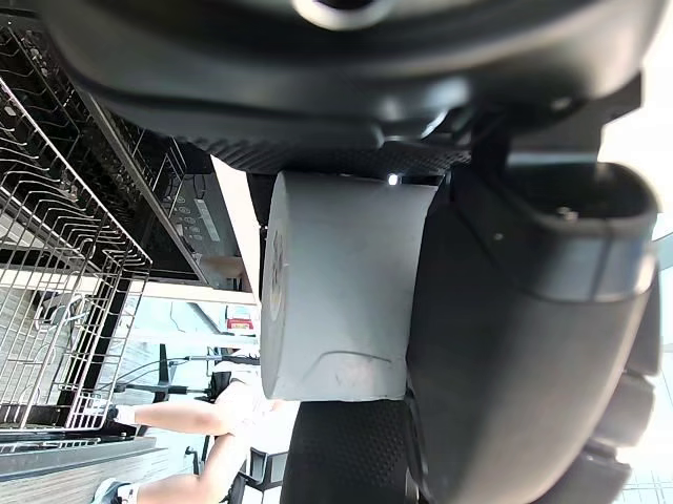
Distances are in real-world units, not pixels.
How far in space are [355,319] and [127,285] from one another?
755 mm

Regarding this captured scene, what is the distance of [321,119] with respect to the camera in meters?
0.050

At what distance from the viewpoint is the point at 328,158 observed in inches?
2.88

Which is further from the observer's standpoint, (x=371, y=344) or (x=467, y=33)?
(x=371, y=344)

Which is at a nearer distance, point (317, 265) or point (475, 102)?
point (475, 102)

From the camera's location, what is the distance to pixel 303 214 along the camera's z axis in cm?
7.3

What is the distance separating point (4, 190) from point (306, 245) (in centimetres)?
58.0

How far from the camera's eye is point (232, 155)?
73 millimetres

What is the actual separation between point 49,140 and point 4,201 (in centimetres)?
15.7

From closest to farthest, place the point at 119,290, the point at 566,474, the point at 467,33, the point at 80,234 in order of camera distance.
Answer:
the point at 467,33 → the point at 566,474 → the point at 80,234 → the point at 119,290

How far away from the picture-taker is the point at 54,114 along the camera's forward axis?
33.9cm

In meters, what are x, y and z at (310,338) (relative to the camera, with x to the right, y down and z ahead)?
(-0.009, 0.015, 0.069)

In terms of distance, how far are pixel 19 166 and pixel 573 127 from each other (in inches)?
22.94

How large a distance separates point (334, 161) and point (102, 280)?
74.8cm

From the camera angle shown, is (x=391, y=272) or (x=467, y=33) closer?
(x=467, y=33)

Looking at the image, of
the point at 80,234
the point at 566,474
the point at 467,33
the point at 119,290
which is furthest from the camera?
the point at 119,290

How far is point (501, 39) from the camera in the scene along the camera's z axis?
3.8 centimetres

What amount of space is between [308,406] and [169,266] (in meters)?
0.688

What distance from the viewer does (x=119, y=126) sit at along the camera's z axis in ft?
1.093

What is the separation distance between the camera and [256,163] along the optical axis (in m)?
0.077

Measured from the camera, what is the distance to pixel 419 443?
0.065m

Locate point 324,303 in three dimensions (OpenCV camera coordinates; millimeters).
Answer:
(-6, 8, 70)

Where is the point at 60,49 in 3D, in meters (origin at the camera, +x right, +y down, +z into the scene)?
(-0.040, -0.030, 0.042)
